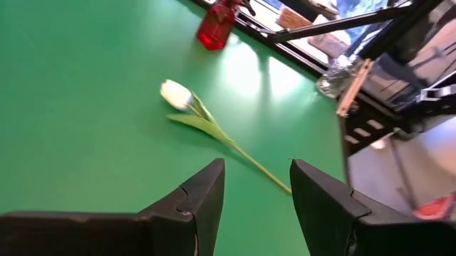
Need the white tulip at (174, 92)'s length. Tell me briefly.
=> close to 0.052 m
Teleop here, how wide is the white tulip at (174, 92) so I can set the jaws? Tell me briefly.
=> About 0.032 m across.
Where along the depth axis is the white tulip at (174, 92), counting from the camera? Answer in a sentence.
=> That's 0.330 m.
